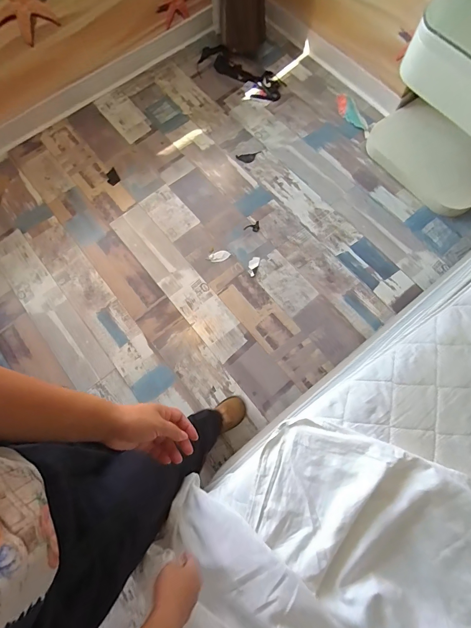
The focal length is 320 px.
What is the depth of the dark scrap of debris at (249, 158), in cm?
153.3
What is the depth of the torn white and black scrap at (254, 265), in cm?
136.3
